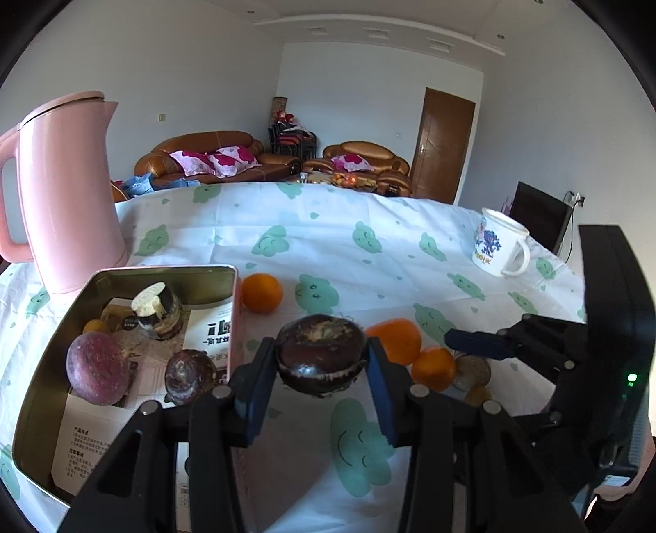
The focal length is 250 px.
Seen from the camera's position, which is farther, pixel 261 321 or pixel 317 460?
pixel 261 321

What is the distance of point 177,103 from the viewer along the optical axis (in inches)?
77.38

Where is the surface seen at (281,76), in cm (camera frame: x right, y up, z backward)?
(-72.5, 375.1, -344.7)

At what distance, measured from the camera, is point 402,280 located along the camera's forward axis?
0.304 meters

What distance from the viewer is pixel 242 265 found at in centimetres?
28.3

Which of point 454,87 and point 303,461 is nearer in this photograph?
point 303,461

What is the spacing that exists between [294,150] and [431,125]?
2.346 m

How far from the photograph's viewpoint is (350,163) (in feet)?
10.472

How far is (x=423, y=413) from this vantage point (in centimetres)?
6.5

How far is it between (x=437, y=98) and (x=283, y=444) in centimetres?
466.8

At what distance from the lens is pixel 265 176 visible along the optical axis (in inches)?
103.16

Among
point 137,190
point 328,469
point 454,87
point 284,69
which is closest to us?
point 328,469

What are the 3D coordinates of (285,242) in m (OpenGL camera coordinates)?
(-0.048, 0.052, -0.340)

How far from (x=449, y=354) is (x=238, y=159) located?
2995mm

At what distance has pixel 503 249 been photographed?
13.07 inches

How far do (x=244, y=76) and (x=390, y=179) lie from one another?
2750mm

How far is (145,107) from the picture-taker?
160.7 centimetres
